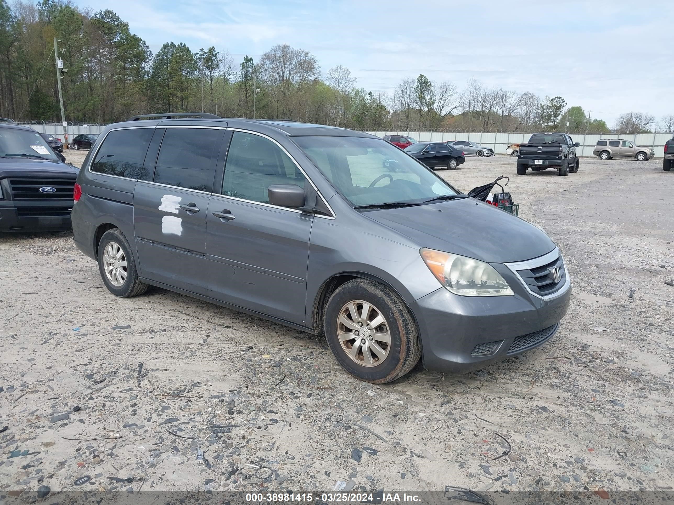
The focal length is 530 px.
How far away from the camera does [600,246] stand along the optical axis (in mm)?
8781

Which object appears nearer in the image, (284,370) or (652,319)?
(284,370)

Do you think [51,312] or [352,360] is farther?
[51,312]

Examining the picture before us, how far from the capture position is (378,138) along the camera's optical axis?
5211 millimetres

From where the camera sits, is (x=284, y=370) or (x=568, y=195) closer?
(x=284, y=370)

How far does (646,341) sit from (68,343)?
503 cm

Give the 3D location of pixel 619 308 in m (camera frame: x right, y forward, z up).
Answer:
(3.01, 5.62, -0.60)

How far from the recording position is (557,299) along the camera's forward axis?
3797mm

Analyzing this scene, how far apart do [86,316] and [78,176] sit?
1.76 m

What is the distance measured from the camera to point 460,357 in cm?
342

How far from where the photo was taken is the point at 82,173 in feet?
19.5

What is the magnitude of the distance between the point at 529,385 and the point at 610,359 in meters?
0.94

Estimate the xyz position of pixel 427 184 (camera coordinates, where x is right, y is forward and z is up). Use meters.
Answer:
(0.83, 4.82, 0.62)

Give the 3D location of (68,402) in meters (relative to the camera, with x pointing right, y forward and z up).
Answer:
(-1.77, 3.48, -0.99)

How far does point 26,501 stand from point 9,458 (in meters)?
0.45

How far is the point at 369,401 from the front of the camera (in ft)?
11.7

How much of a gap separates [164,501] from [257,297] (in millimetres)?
1913

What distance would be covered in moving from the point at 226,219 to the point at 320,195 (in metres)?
0.91

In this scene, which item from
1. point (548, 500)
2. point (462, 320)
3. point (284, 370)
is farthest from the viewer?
point (284, 370)

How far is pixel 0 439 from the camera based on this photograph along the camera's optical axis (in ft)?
10.0

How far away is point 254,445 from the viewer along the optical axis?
305 centimetres

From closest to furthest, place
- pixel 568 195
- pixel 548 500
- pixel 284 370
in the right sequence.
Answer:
pixel 548 500
pixel 284 370
pixel 568 195

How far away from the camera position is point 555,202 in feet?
48.8
